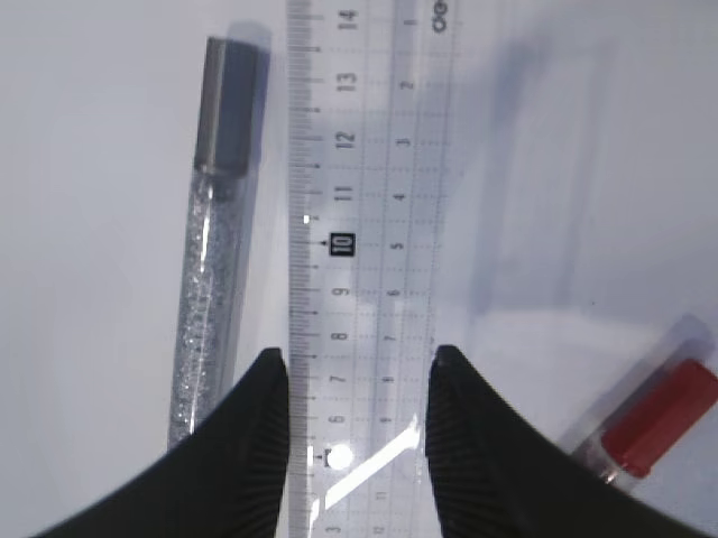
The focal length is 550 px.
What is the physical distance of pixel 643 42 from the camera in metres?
0.125

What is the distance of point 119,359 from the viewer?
18.2cm

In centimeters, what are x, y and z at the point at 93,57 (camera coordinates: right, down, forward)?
(-7.3, -5.2, 15.1)

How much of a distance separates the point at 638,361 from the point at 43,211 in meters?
0.178

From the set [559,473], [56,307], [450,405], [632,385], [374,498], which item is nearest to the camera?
[559,473]

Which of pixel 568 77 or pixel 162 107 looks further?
pixel 162 107

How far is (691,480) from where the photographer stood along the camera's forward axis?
15.6cm

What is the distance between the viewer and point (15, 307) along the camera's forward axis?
0.183 m

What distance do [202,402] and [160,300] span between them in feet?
0.111

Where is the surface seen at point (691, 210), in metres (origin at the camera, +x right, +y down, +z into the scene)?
(0.080, -0.009, 0.134)

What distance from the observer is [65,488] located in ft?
0.672

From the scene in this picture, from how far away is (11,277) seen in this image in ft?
0.590

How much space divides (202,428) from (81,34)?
0.388ft

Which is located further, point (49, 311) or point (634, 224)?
point (49, 311)

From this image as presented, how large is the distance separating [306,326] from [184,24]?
0.088 meters

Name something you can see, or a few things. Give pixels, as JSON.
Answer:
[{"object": "clear plastic ruler", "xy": [365, 257]}]

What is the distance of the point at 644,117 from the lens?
12.9cm

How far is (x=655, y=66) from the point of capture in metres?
0.126
